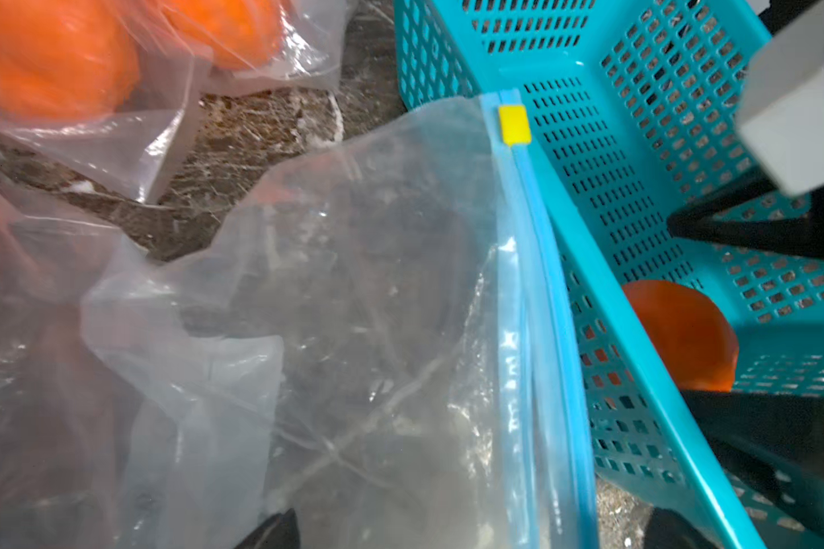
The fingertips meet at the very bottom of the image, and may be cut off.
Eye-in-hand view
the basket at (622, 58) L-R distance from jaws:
138mm to the right
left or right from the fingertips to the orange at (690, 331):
right
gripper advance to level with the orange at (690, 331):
109mm
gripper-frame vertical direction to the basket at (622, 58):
up
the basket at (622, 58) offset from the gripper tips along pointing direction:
335mm
